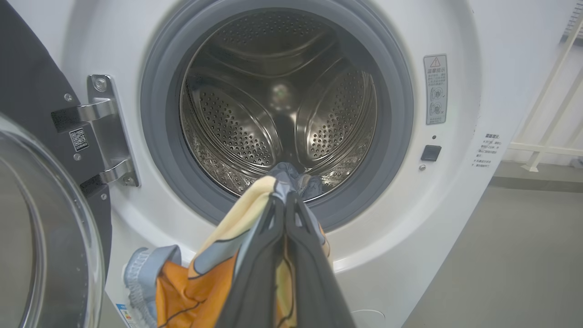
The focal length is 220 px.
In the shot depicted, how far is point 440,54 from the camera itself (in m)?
0.246

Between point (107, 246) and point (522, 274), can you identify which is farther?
point (522, 274)

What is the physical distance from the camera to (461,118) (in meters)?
0.277

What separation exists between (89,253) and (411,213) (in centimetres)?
37.1

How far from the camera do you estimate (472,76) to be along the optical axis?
25.0 centimetres

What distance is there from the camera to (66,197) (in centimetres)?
12.4

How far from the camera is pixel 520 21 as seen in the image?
220mm

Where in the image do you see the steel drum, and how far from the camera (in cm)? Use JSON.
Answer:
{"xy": [273, 109], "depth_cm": 59.0}

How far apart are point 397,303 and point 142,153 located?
0.503 m

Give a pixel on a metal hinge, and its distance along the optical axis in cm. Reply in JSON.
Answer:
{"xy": [107, 132], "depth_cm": 25.2}

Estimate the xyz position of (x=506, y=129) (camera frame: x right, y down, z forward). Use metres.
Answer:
(0.269, -0.037, 0.273)

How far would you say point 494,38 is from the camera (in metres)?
0.227

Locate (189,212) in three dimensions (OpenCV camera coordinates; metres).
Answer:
(-0.148, 0.078, 0.322)

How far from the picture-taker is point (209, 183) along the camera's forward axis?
0.365 m

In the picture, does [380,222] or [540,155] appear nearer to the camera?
[380,222]

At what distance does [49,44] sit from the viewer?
0.672 feet

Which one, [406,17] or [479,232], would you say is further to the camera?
[479,232]

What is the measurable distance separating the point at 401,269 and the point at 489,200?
40.83 inches

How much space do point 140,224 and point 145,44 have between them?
0.774 ft

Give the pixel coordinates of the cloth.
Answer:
(200, 283)
